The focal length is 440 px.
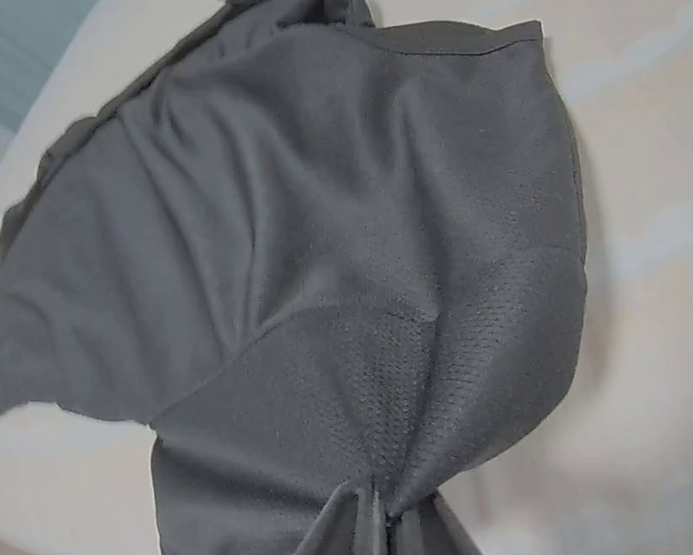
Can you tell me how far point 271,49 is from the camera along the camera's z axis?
0.771 feet

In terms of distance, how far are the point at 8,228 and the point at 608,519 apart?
620 millimetres

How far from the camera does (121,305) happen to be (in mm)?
244

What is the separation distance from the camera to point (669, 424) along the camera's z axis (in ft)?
0.322

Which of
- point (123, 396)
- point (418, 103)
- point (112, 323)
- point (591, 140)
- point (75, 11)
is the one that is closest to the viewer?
point (591, 140)

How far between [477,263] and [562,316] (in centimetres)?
3.2

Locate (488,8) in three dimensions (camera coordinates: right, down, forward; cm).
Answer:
(7.1, -13.7, 19.4)

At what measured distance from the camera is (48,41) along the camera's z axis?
5.386ft

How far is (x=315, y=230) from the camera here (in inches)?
6.96

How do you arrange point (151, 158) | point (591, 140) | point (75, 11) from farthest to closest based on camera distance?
1. point (75, 11)
2. point (151, 158)
3. point (591, 140)

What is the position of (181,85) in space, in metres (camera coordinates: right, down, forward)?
(-0.128, -0.145, 0.309)

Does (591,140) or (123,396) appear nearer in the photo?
(591,140)

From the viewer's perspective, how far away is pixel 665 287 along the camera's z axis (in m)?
0.111

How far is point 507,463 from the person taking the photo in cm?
12.0

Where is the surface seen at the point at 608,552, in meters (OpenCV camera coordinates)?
(0.070, 0.075, 0.096)

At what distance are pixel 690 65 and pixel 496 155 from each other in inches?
3.44

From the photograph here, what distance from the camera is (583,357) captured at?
11.7 centimetres

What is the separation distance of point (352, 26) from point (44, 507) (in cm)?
36.2

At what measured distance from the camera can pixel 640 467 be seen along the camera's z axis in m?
0.099

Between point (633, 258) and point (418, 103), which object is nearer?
point (633, 258)

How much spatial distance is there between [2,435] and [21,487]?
0.071 metres

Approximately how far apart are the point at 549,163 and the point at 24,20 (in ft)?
7.609

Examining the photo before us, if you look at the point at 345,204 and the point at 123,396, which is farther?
the point at 123,396
